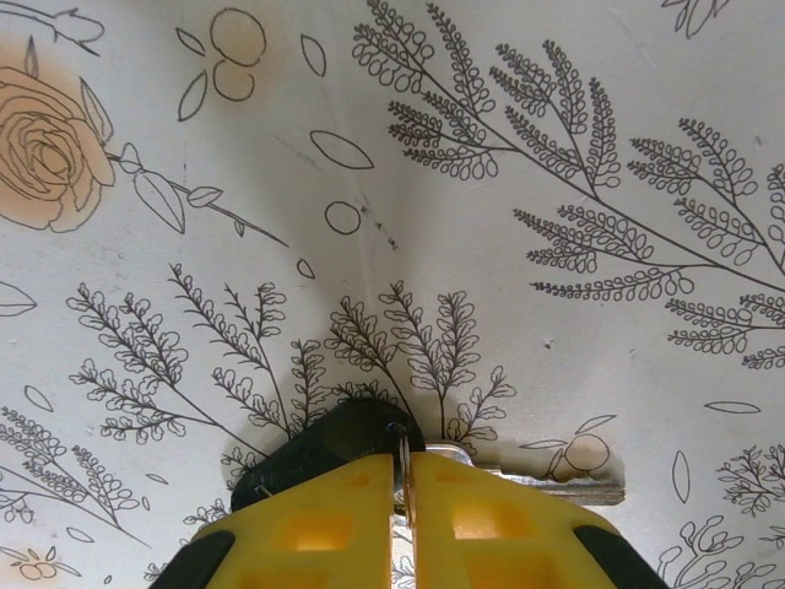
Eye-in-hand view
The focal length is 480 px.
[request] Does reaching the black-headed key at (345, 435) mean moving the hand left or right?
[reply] Left.
